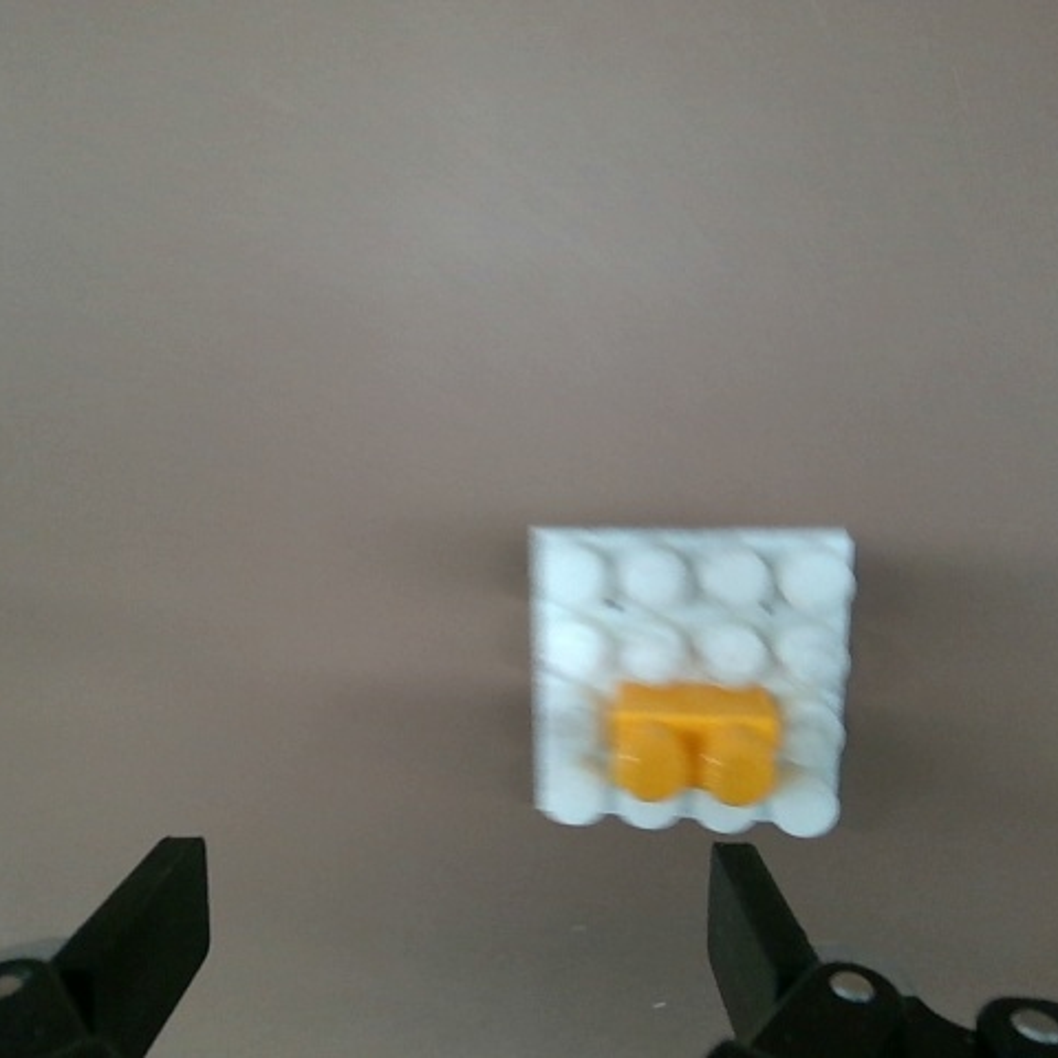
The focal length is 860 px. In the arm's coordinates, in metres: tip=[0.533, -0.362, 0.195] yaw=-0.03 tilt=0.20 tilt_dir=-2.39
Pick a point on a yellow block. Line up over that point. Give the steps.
Yellow block: pixel (691, 741)
Going straight down, the gripper lands at: (556, 586)
Gap right in the image: about 0.054 m
Gap up in the image: about -0.050 m
Image right, in the arm's axes = (cos(yaw), sin(yaw)) = (cos(-0.03), sin(-0.03)) = (1.000, -0.030)
Image up, in the arm's axes = (-sin(yaw), cos(yaw)) = (0.030, 1.000)
Move = gap right * image right + gap up * image up = 0.054 * (1.000, -0.030) + (-0.050) * (0.030, 1.000) = (0.052, -0.052) m
Target = tip + move = (0.533, -0.362) + (0.052, -0.052) = (0.585, -0.414) m
Length of the move = sqrt(0.052^2 + (-0.052)^2) = 0.074 m
Lined up already (within 0.02 m)? 0.074 >= 0.02, so no
